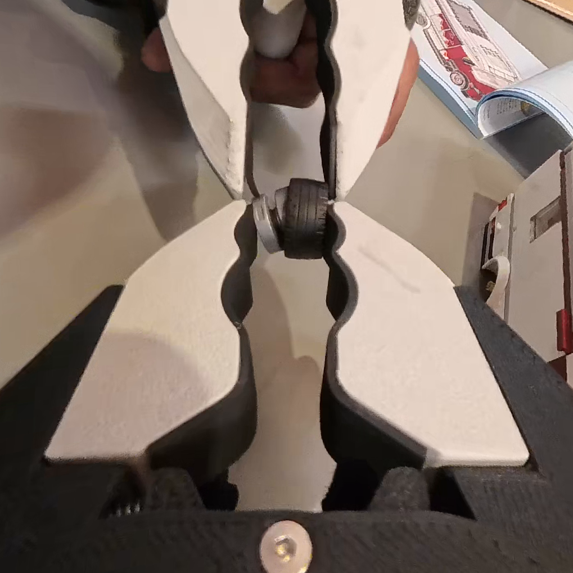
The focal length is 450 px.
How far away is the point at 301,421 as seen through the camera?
0.607 feet

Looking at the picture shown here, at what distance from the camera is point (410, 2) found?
0.127 m

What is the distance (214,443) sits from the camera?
7.4 centimetres

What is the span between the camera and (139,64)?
245mm

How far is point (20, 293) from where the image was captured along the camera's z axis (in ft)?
0.582

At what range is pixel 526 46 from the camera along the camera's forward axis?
14.58 inches

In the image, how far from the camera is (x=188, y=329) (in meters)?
0.085

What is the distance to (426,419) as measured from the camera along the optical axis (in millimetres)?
70

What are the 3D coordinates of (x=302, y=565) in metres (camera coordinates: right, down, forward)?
(0.002, 0.030, 0.053)

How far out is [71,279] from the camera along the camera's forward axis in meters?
0.185
